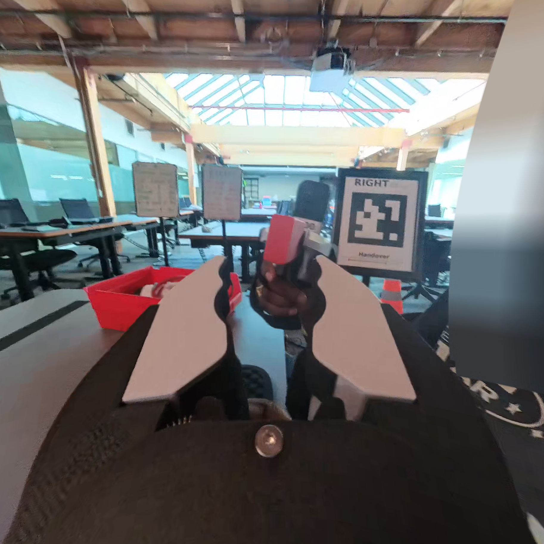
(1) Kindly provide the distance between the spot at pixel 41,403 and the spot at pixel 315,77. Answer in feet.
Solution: 13.3
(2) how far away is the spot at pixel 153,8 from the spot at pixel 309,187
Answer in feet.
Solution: 15.6
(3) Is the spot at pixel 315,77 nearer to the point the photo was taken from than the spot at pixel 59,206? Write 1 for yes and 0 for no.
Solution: 1
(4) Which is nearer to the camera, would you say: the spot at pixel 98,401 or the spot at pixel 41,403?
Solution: spot at pixel 98,401
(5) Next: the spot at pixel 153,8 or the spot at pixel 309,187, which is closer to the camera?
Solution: spot at pixel 309,187
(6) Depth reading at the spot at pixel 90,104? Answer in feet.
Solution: 12.5
